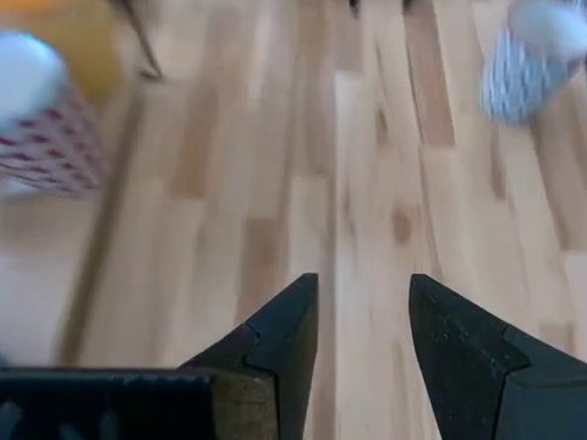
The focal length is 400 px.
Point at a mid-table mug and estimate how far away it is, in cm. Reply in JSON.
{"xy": [17, 117], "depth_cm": 24.1}
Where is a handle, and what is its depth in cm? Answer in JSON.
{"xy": [1, 188], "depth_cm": 29.8}
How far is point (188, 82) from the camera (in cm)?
45.6
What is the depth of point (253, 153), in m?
0.418
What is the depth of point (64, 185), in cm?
31.0
